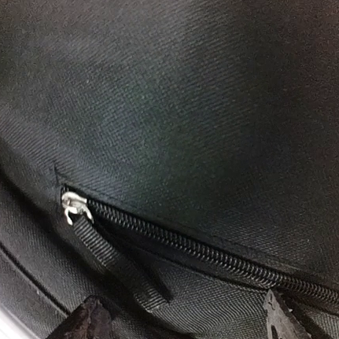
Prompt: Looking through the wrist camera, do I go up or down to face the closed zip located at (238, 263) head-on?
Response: up

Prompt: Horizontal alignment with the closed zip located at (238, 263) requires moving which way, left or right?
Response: right

